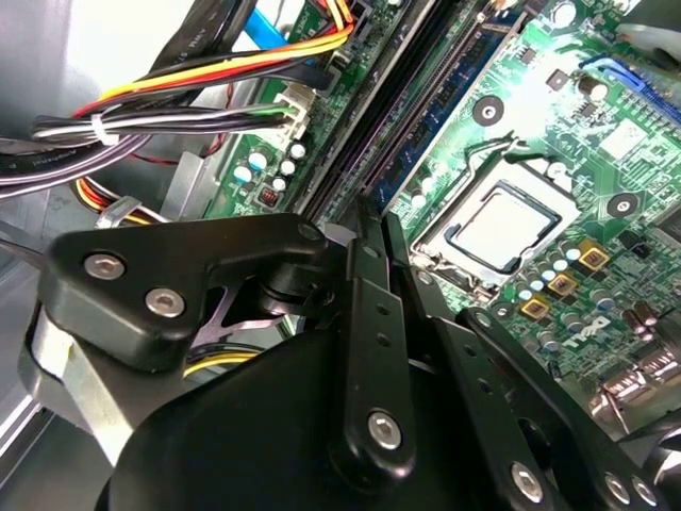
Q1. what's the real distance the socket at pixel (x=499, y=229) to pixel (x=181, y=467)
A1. My estimate is 167 millimetres.

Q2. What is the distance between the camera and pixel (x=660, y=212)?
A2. Close to 181 millimetres.

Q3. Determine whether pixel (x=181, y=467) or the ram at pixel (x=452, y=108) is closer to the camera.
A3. Pixel (x=181, y=467).

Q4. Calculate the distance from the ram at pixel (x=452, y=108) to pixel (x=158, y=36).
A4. That's roughly 127 millimetres.

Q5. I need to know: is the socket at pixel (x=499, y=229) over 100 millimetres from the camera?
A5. yes

